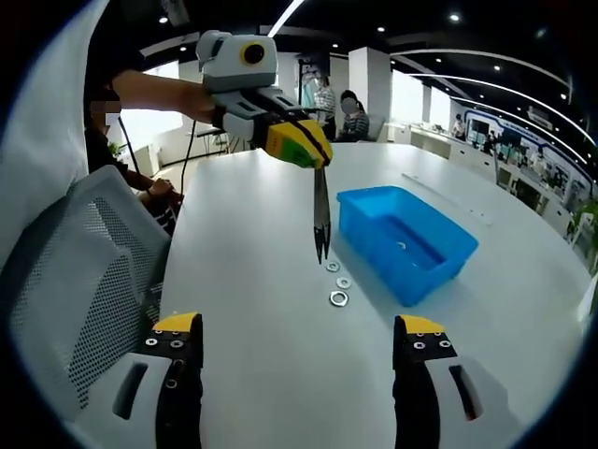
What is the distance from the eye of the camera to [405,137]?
2608 mm

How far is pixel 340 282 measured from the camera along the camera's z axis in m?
0.199

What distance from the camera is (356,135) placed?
6.731ft

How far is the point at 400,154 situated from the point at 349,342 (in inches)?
32.55

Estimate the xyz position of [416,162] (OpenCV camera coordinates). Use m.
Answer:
(0.457, -0.262, 0.651)

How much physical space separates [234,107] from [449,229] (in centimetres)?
28.1

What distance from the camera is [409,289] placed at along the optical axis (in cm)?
15.8

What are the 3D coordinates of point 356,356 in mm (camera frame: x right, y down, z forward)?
(46, 104, 131)

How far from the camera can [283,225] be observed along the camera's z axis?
11.40 inches

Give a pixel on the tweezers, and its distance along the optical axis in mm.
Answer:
(320, 220), 171 mm

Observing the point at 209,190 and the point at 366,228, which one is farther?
the point at 209,190

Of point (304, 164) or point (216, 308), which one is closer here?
point (304, 164)

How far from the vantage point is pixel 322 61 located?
1374 millimetres

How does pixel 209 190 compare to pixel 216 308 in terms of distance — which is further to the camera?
pixel 209 190

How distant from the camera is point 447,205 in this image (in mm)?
353

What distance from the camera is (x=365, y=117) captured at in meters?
1.946

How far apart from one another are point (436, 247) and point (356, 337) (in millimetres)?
174

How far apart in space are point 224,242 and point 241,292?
0.303 feet
